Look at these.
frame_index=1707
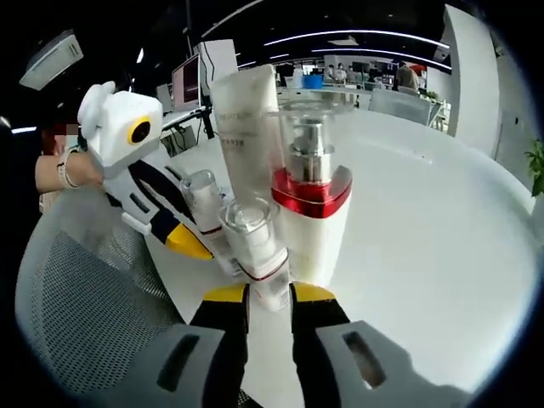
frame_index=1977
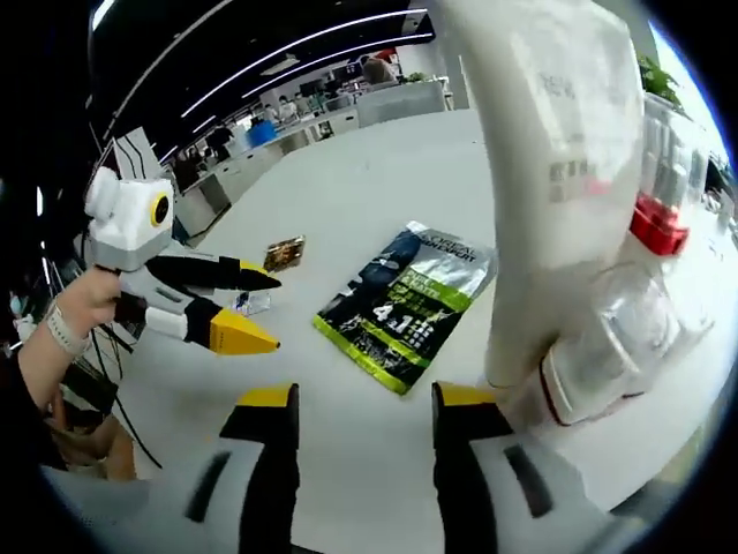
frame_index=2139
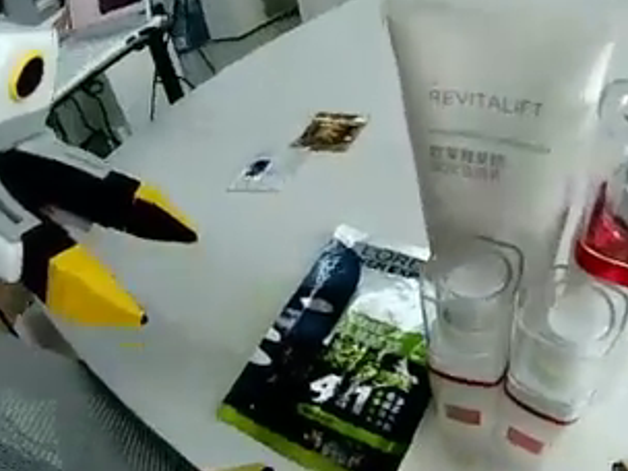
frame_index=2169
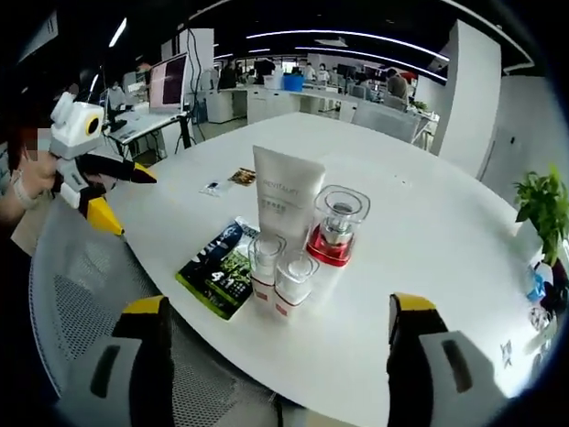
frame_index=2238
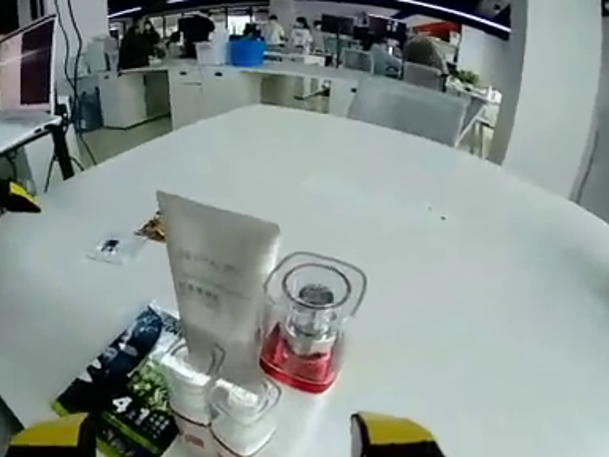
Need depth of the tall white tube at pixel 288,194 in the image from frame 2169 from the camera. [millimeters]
Maybe 147 mm.
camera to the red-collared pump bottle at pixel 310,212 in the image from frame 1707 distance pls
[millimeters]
81 mm or so.
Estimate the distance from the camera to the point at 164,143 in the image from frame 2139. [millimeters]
I'd estimate 541 mm.
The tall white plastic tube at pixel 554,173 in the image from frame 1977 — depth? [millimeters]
It's roughly 33 mm from the lens.
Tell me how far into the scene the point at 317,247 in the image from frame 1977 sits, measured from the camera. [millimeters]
About 306 mm.
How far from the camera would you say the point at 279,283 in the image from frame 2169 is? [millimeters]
152 mm or so.
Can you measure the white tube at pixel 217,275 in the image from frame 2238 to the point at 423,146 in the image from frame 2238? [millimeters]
Roughly 938 mm in a straight line.
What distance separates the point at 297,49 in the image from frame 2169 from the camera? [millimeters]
3961 mm from the camera.
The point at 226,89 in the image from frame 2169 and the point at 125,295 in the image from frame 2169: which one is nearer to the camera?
The point at 125,295 in the image from frame 2169 is nearer the lens.
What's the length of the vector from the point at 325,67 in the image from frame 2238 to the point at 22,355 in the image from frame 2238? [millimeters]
I get 3514 mm.
